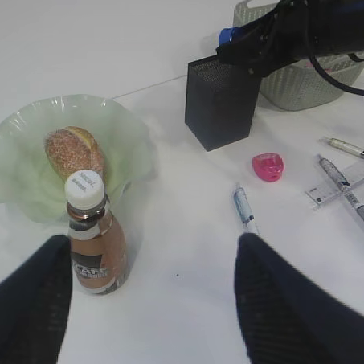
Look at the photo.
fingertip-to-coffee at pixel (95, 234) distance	243 mm
